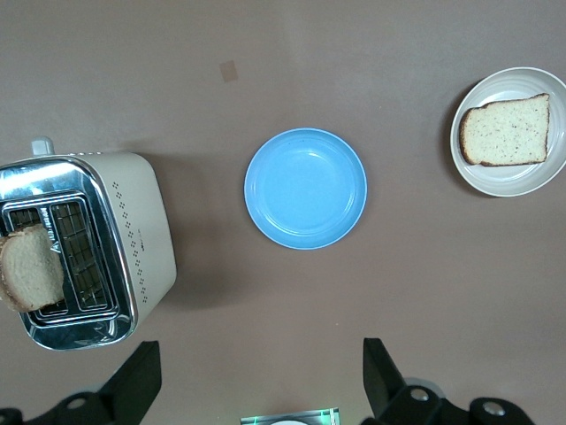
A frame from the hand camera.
How far ahead of the fingertips, along the gripper's axis, is the blue plate at <305, 186>, in cm? Spell it out.
=> Forty-two centimetres
how should the end effector move to reach the toaster at <97, 203>, relative to itself
Answer in cm. Spell it out.
=> Twenty-one centimetres to the left, six centimetres up, twenty-five centimetres forward
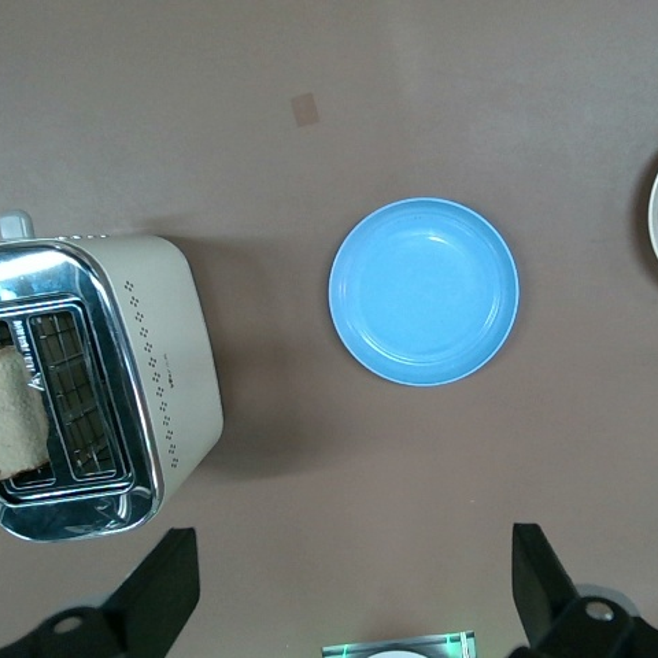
How far ahead of the fingertips, along the gripper's axis, is the toaster at <100, 311>, in cm? Spell it out.
=> Twenty-five centimetres
how should the end effector move to reach the blue plate at <422, 277>, relative to itself
Answer in cm. Spell it out.
=> Four centimetres to the right, nine centimetres up, forty-two centimetres forward
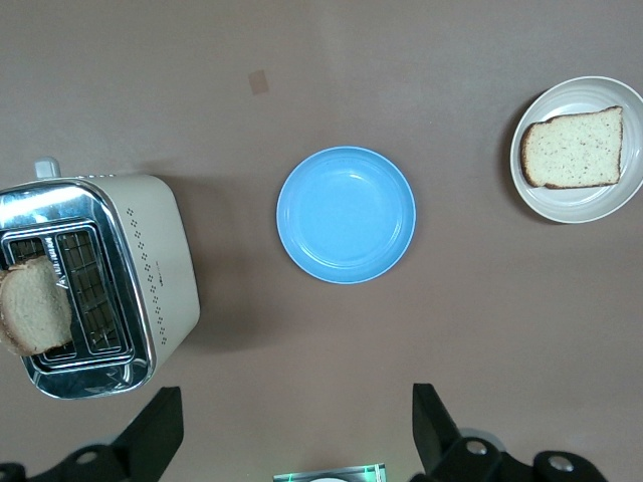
How far ahead of the fingertips, along the gripper's axis, is the blue plate at <347, 205>, in cm? Spell it out.
=> Forty-two centimetres
how should the end effector move to reach the toaster at <111, 233>, relative to itself
Answer in cm. Spell it out.
=> Twenty-two centimetres to the left, five centimetres up, twenty-five centimetres forward
